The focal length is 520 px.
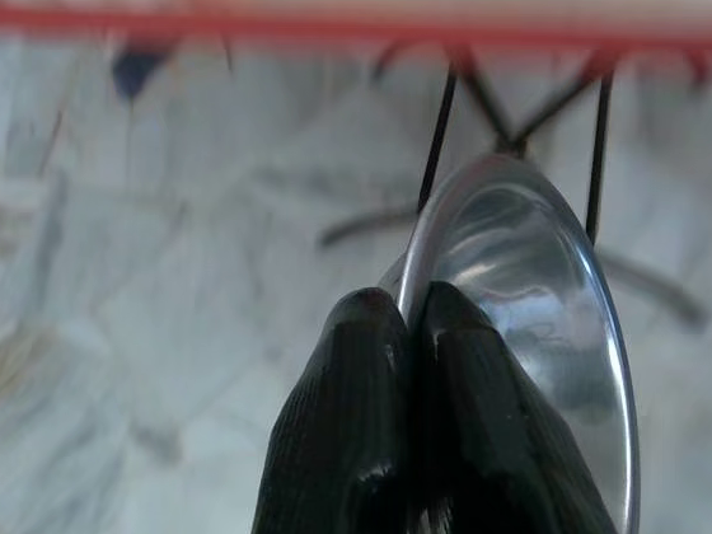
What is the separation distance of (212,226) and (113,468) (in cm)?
47.5

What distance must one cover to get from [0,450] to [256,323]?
52.3 cm

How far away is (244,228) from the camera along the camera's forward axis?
1.029 metres

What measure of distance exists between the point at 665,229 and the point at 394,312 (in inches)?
38.20

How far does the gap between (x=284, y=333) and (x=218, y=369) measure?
0.442ft

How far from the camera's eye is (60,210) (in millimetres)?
1142

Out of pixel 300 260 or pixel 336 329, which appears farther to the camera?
pixel 300 260

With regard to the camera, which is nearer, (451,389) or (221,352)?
(451,389)

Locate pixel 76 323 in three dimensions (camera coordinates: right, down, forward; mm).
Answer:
(-548, 112, 1016)

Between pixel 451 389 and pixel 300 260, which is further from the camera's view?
pixel 300 260

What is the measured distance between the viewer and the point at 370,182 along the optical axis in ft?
3.326

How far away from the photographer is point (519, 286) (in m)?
0.165

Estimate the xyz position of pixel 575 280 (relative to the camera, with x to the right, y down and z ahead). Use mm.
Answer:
(73, 5, 172)

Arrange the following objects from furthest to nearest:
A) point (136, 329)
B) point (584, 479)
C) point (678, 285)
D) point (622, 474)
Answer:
point (136, 329)
point (678, 285)
point (622, 474)
point (584, 479)

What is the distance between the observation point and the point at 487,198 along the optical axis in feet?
0.441

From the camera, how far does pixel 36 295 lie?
1.062 meters

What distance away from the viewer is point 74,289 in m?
1.049

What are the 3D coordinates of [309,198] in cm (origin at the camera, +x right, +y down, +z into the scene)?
(-9.2, -13.3, 102.6)

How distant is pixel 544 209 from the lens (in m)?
0.155

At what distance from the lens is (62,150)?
1223 millimetres

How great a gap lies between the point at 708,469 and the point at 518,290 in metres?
0.867

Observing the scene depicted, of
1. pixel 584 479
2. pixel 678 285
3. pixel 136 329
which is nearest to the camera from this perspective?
pixel 584 479

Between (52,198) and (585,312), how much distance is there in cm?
125.7
